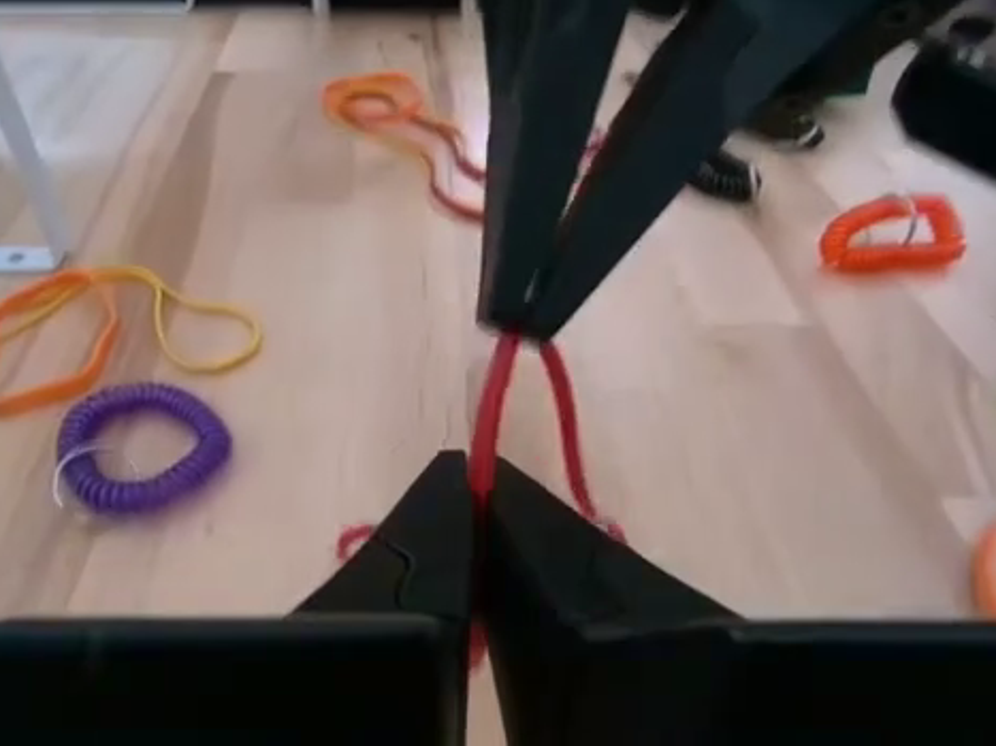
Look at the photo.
**How far does the camera sit from the purple coil?**
20.0 cm.

**Any idea how wide the purple coil is?**
5.2 cm.

